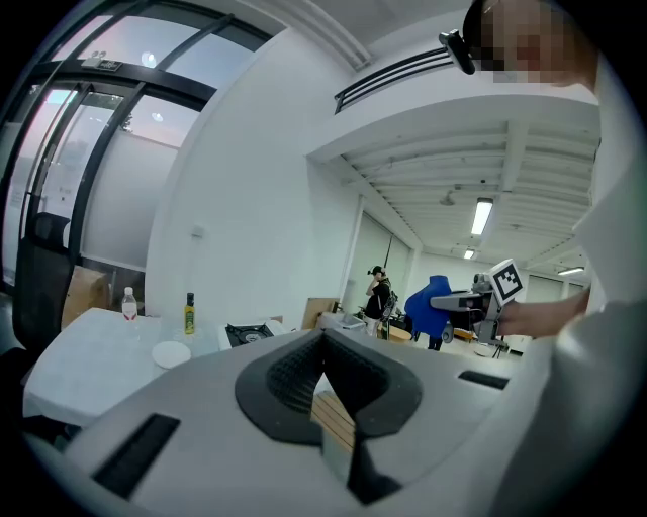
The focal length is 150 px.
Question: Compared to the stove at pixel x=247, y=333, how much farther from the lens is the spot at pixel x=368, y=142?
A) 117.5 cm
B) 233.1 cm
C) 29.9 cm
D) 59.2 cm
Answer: D) 59.2 cm

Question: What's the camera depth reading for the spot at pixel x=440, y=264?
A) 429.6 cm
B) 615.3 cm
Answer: A) 429.6 cm

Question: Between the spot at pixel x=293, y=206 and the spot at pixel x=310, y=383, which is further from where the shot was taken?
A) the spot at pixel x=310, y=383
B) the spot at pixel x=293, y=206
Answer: B) the spot at pixel x=293, y=206

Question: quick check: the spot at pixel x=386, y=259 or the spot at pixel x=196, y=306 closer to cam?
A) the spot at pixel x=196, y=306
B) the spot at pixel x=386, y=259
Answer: A) the spot at pixel x=196, y=306

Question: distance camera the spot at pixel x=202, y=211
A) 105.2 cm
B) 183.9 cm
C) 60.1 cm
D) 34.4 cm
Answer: A) 105.2 cm

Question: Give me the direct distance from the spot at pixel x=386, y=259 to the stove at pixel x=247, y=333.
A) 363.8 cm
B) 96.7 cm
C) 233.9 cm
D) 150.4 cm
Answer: A) 363.8 cm

